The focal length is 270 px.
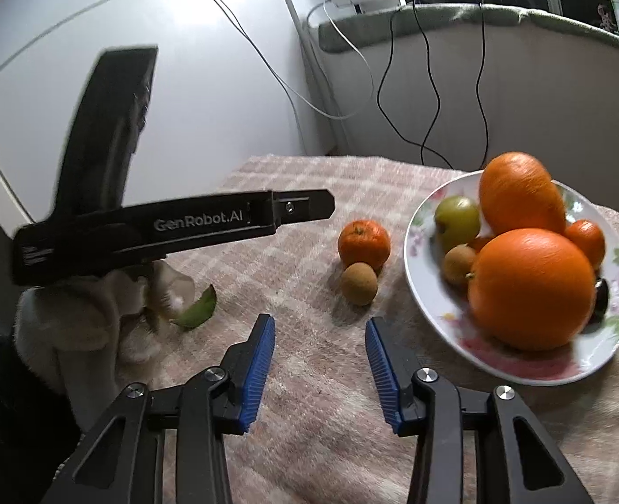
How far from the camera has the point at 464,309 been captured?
139mm

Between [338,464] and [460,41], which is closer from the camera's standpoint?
[338,464]

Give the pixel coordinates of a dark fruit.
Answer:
[601, 297]

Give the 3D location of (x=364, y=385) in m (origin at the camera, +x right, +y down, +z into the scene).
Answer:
(0.033, 0.080, 0.148)

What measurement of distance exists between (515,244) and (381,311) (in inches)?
4.00

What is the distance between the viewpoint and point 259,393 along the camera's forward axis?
0.084 metres

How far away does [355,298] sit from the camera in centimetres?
18.1

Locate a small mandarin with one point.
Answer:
[585, 242]

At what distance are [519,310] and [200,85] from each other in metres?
0.491

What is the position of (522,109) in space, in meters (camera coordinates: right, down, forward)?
(0.384, -0.261, 0.329)

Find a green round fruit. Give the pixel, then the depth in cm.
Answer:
[457,221], 15.6 cm

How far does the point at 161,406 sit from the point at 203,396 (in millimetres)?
17

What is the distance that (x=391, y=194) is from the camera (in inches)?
10.30

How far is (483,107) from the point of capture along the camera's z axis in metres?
0.379

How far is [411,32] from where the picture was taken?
1.133 feet

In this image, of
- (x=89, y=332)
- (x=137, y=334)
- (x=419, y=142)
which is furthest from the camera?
(x=419, y=142)

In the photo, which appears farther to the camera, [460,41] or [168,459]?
[460,41]

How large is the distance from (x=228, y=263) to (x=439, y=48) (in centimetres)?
48.8

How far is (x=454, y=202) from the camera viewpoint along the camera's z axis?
161 mm

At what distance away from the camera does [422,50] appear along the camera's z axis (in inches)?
14.18
